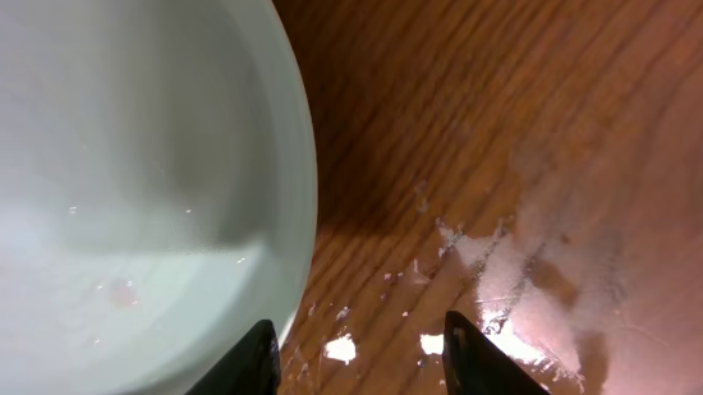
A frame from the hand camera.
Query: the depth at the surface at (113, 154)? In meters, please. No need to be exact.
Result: Close to 0.12 m.
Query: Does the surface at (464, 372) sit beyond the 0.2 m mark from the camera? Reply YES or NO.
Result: NO
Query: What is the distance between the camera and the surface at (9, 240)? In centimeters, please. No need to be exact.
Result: The depth is 12 cm.
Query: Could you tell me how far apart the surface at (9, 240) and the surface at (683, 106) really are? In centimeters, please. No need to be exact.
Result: Around 20 cm.
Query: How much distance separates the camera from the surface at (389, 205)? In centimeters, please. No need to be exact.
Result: Roughly 12 cm from the viewpoint.
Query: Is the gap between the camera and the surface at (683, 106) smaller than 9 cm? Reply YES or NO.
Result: NO
